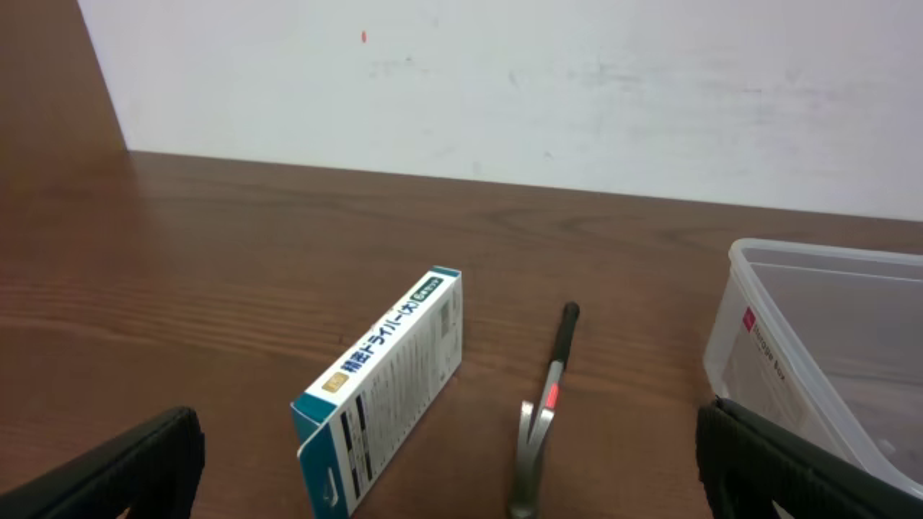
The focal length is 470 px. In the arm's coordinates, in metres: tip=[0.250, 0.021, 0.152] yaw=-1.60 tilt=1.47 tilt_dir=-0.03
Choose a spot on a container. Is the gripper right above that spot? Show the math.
Container: at (841, 304)
Spot straight below the gripper: below the picture
Offset right in the picture ≈ 0.256 m
Offset up in the picture ≈ 0.184 m
Picture right, in the arm's axes = (cos(yaw), sin(yaw)) = (cos(-1.60), sin(-1.60)) = (-0.029, -1.000)
Picture up, in the arm's axes = (-sin(yaw), cos(yaw)) = (1.000, -0.029)
Move = offset right × picture right + offset up × picture up = 0.256 × (-0.029, -1.000) + 0.184 × (1.000, -0.029) = (0.177, -0.261) m
Target = tip + move = (0.250, 0.021) + (0.177, -0.261) = (0.427, -0.240) m
Distance to move = √(0.177² + (-0.261)²) = 0.315 m
Lined up (within 0.02 m)? 0.315 ≥ 0.02, so no
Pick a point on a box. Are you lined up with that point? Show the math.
Box: at (356, 411)
Spot straight below the gripper: below the picture
Offset right in the picture ≈ -0.045 m
Offset up in the picture ≈ 0.088 m
Picture right, in the arm's axes = (cos(yaw), sin(yaw)) = (cos(-1.60), sin(-1.60)) = (-0.029, -1.000)
Picture up, in the arm's axes = (-sin(yaw), cos(yaw)) = (1.000, -0.029)
Move = offset right × picture right + offset up × picture up = -0.045 × (-0.029, -1.000) + 0.088 × (1.000, -0.029) = (0.089, 0.042) m
Target = tip + move = (0.250, 0.021) + (0.089, 0.042) = (0.339, 0.063) m
Distance to move = √(0.089² + 0.042²) = 0.098 m
Lined up (within 0.02 m)? 0.098 ≥ 0.02, so no
